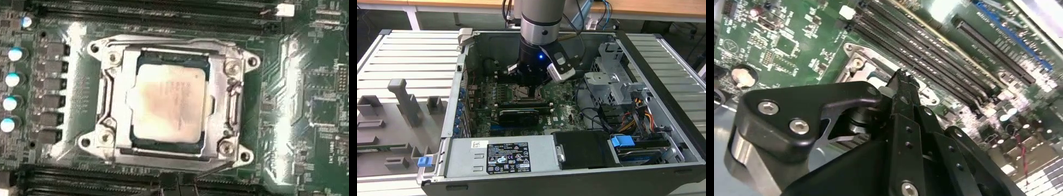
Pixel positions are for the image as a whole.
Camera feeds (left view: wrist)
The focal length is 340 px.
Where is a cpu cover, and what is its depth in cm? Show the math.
Position in the image: (225, 96)
Edges: (98, 95), (242, 109)
Size in the image = √((242 - 98)² + (109 - 95)²) = 145 px
Actual size ≈ 8.3 cm
Depth = focal length · actual size / size in the image = 340 · 8.3 / 145 = 19.5 cm
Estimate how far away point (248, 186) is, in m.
0.195
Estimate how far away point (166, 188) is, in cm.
14.0
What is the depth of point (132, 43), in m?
0.199
